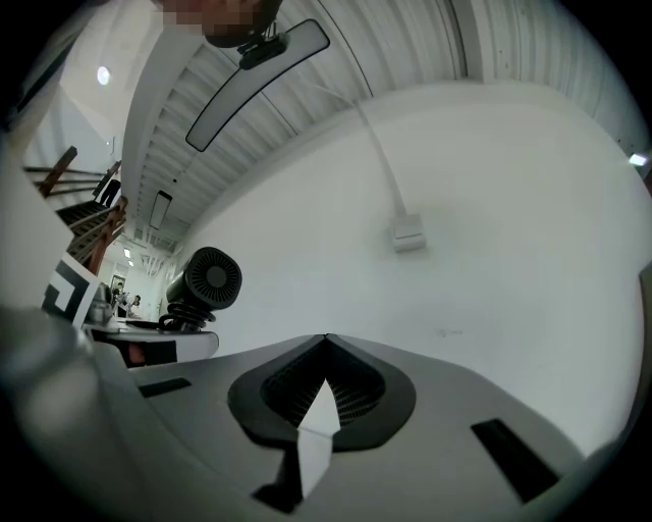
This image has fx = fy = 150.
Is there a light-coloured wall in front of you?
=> Yes, there is a light-coloured wall in view.
Which is nearer to the camera, would you say: point [411, 289] or point [274, 140]?
=> point [411, 289]
Checking: how far is the dryer @ [204, 280] from my camera right now (cm)? Digits only.
=> 13.8
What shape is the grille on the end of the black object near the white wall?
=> The grille is round.
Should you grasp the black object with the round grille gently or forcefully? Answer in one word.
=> Gently
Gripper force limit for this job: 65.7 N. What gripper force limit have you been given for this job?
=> The gripper force limit is 65.7 N.
